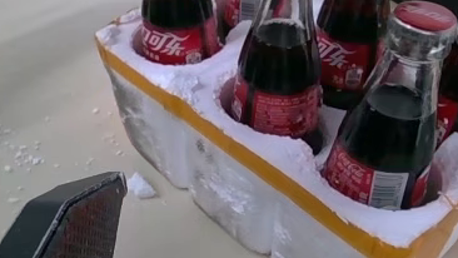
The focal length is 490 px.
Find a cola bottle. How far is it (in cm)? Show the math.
Pixel: (379, 158)
Edges: (365, 204), (442, 8)
Span in the image = √((442 − 365)² + (204 − 8)²) = 211 px
Physical span ≈ 9.2 cm
Distance from the camera = focal length × physical span / span in the image = 490 × 9.2 / 211 = 21.4 cm
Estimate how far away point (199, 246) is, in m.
0.326
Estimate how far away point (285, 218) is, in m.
0.259
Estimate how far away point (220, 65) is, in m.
0.304
